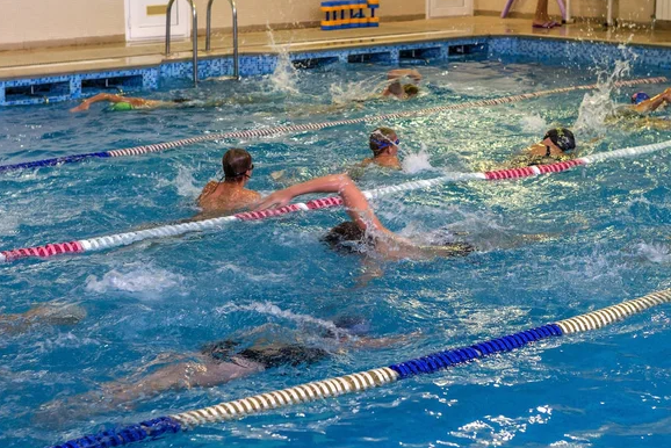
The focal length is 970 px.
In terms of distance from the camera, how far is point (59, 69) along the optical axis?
1050 centimetres

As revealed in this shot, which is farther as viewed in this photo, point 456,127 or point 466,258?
point 456,127

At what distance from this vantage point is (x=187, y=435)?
331cm

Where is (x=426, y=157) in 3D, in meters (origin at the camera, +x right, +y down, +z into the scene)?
(0.67, -0.49, 7.12)

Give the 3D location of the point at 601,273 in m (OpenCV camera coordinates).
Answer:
(1.34, 0.25, 4.88)

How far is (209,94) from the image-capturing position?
10.4 metres

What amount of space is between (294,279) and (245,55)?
293 inches

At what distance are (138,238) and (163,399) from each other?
1992 mm

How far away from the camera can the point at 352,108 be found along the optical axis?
943cm

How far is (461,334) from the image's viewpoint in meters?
4.23

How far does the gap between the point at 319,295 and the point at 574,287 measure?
4.07ft

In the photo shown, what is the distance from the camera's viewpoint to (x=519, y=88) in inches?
423

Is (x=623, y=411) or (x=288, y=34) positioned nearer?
(x=623, y=411)

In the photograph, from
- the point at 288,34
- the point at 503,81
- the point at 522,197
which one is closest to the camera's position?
the point at 522,197

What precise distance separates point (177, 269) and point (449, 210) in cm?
188

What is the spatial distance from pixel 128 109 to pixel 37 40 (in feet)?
12.9

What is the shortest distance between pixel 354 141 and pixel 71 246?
3.39m

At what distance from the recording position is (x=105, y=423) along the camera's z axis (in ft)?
11.1

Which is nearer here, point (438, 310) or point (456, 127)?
point (438, 310)

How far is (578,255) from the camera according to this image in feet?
16.9

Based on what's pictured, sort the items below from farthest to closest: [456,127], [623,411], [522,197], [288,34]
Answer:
[288,34] > [456,127] > [522,197] > [623,411]

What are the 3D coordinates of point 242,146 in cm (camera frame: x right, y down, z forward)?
(-76, -63, 792)

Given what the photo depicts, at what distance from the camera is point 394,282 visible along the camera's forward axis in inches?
191
